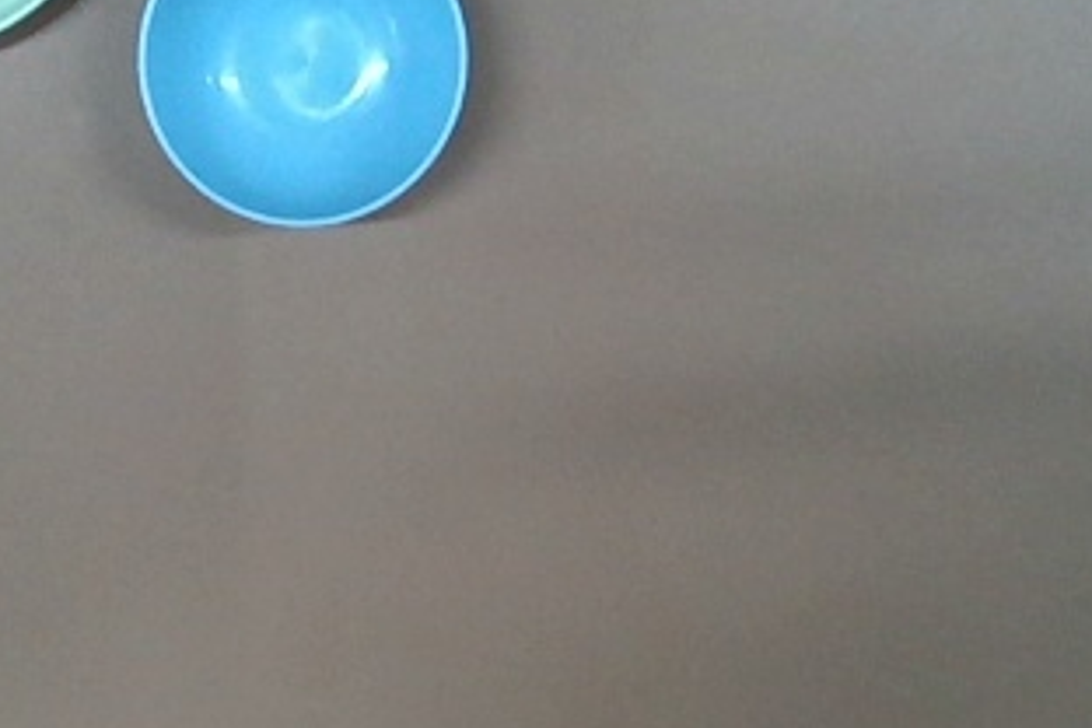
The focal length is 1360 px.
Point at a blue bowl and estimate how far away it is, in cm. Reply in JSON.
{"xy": [306, 26], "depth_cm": 60.1}
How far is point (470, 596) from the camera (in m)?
0.66
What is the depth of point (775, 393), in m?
0.64
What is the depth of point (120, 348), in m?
0.64
